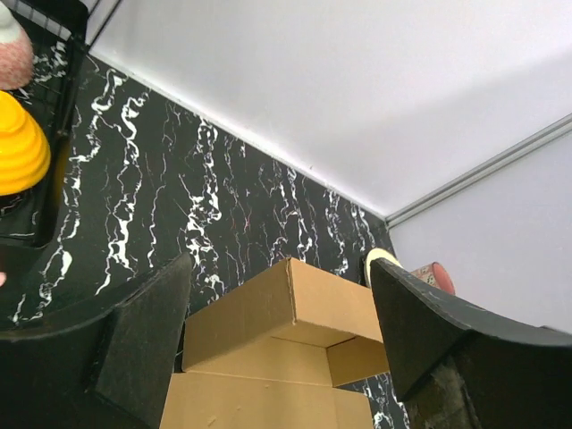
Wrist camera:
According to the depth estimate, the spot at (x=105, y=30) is 51.9 cm from the camera.
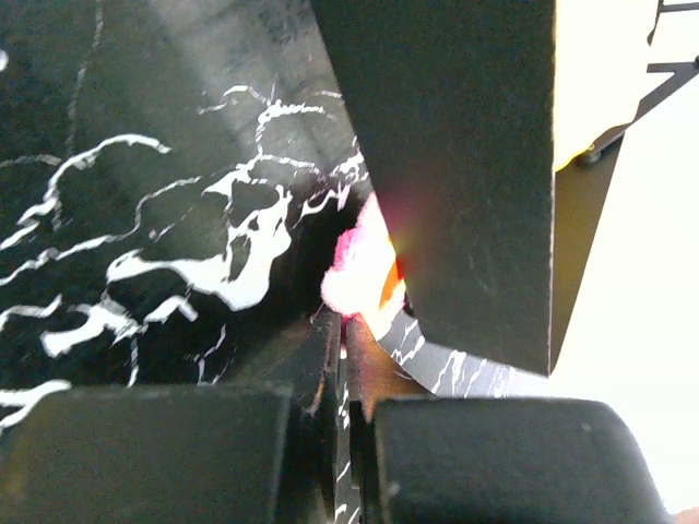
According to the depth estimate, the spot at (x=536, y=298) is 12.1 cm from the camera.
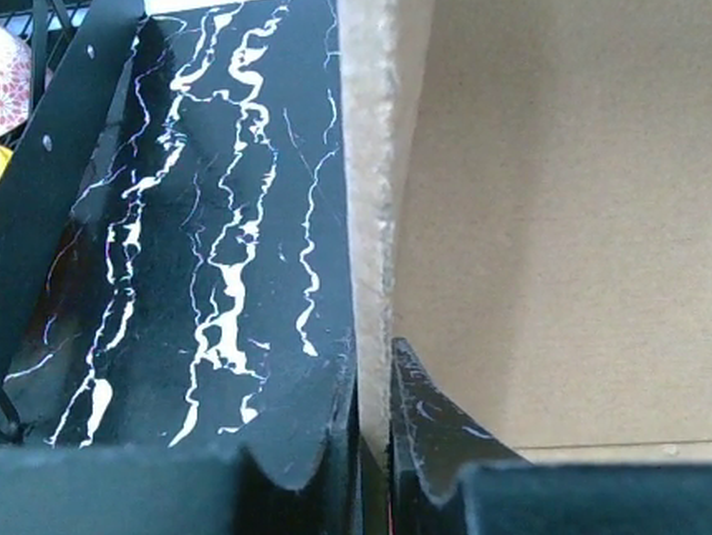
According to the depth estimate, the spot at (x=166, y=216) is 34.7 cm from the camera.
